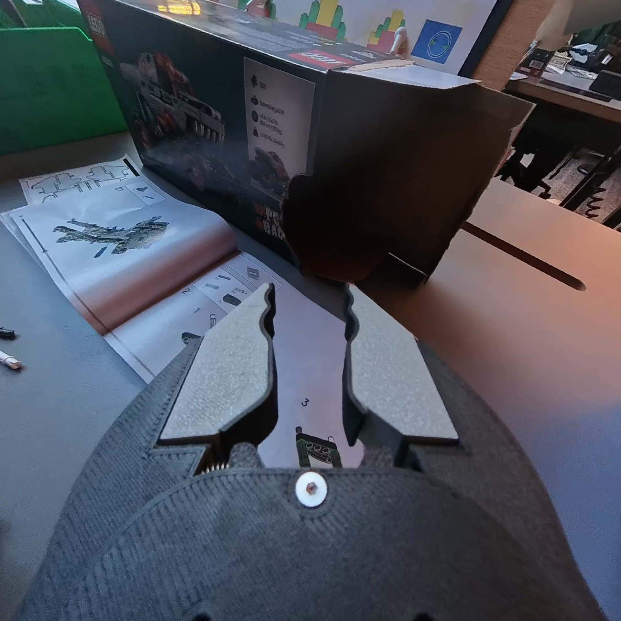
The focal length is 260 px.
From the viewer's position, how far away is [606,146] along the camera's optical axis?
1.08 metres

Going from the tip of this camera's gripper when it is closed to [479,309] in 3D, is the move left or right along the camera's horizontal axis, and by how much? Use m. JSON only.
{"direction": "right", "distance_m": 0.156}

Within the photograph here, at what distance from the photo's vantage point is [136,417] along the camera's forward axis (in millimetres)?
67

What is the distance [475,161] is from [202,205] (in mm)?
255

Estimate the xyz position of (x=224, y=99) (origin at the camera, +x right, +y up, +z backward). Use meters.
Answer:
(-0.059, 0.145, -0.179)

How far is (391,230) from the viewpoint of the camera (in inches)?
9.92

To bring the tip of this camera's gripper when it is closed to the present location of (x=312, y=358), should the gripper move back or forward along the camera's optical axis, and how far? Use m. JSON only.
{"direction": "forward", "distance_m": 0.037}

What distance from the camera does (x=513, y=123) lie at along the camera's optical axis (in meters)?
0.15

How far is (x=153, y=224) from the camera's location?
0.23 m

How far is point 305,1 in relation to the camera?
249 millimetres

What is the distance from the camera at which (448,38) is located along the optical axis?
21.0 centimetres

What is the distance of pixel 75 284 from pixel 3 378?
0.227ft

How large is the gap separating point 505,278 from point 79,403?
369 millimetres

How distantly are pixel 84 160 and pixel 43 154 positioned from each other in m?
0.05

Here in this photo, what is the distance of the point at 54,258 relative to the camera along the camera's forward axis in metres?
0.20

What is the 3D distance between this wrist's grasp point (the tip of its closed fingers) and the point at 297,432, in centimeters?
8.9

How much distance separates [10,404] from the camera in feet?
0.51

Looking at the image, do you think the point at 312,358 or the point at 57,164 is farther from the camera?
the point at 57,164

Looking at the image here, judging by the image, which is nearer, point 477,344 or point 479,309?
point 477,344

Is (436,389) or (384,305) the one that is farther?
(384,305)

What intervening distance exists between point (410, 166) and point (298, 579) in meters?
0.24

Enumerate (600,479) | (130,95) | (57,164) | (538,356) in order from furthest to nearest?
(57,164) → (130,95) → (538,356) → (600,479)

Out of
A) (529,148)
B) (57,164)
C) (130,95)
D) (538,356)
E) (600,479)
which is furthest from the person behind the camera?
(529,148)

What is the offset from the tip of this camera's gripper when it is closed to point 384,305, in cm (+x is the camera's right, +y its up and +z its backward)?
(6.6, -0.9, -7.7)

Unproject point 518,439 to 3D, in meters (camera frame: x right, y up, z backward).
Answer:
(0.138, -0.086, -0.173)

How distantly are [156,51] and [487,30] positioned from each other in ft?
0.82

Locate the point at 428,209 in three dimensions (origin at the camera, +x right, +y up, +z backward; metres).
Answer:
(0.097, 0.084, -0.216)
